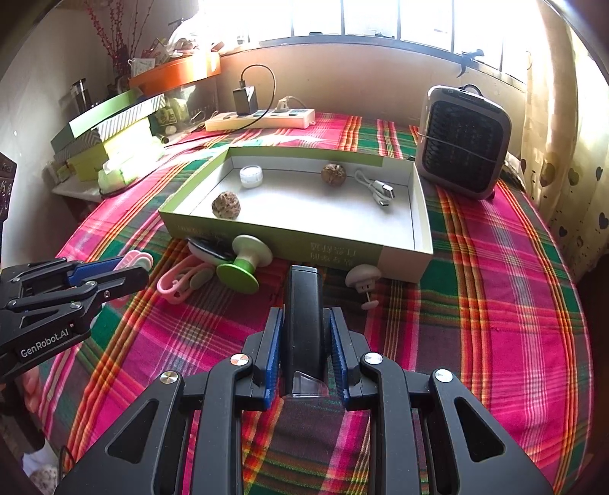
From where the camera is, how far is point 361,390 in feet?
0.217

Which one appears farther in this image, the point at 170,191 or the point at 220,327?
the point at 170,191

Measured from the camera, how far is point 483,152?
0.627 feet

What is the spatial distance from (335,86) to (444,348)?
0.624 meters

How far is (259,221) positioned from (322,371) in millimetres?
166

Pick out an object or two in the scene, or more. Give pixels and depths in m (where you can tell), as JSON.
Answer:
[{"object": "open box", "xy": [404, 263], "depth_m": 0.158}, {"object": "cable", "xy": [377, 189]}, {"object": "small jar", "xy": [250, 176], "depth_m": 0.258}]

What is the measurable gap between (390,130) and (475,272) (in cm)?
37.0

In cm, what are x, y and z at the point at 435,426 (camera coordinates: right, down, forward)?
(4.1, 5.3, 4.9)

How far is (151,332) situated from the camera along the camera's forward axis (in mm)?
152

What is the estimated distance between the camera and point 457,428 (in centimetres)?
4.0

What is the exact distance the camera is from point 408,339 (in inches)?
5.58

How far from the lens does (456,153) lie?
0.216 m

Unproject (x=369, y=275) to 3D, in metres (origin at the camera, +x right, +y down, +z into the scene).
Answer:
(0.044, 0.014, 0.152)

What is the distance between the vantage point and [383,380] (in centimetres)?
6.6

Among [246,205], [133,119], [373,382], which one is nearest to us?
[373,382]

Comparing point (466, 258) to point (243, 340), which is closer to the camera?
point (243, 340)

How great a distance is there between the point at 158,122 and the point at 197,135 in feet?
0.746

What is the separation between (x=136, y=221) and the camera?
25.4cm
